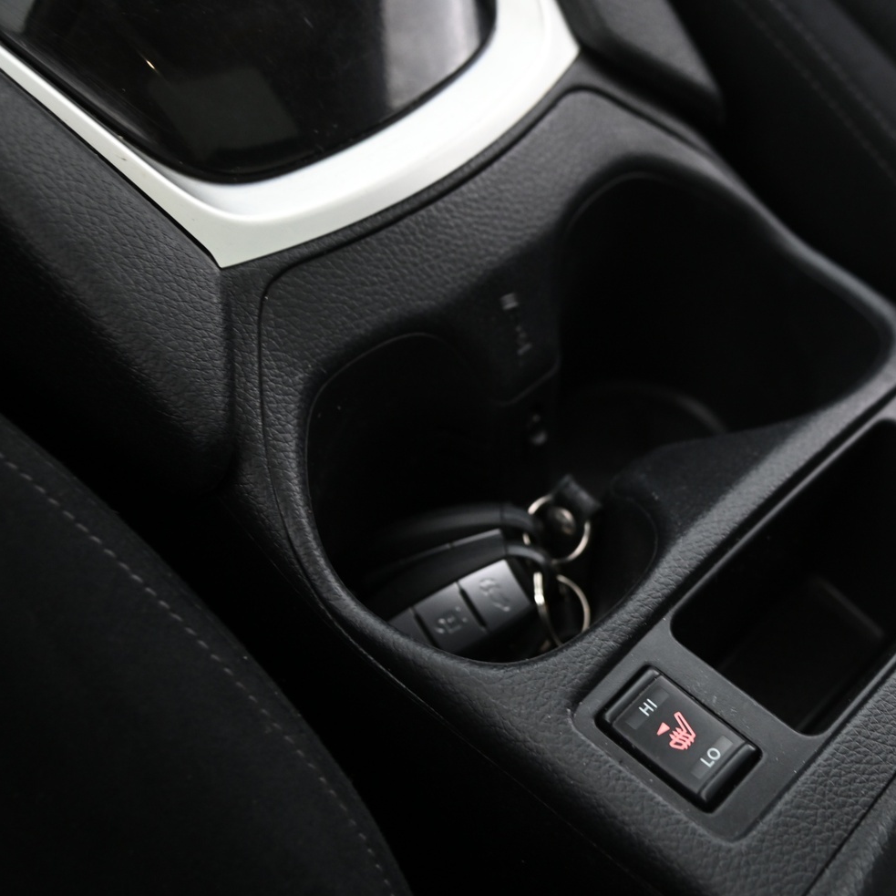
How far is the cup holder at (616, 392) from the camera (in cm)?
54.5
